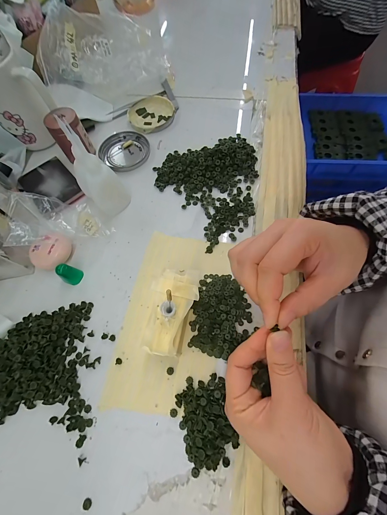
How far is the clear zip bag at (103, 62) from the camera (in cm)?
40.0
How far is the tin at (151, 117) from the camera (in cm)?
39.7
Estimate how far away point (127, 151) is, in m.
0.363
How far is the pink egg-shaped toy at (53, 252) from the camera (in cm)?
28.3
